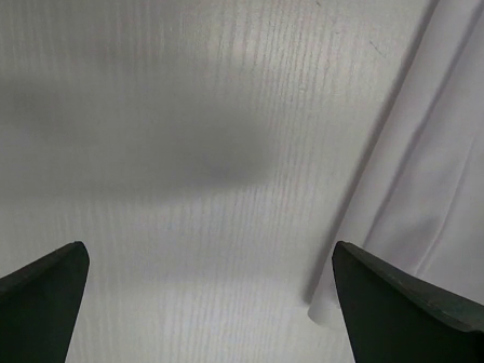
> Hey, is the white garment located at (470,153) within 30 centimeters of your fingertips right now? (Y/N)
Y
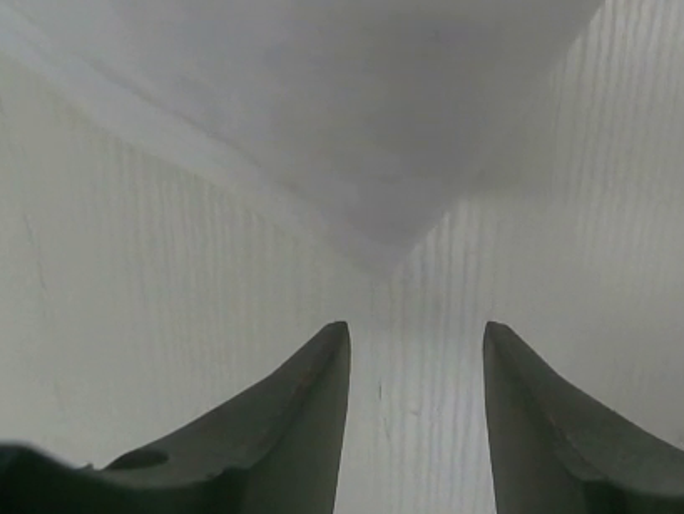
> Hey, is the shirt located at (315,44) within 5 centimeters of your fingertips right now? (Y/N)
N
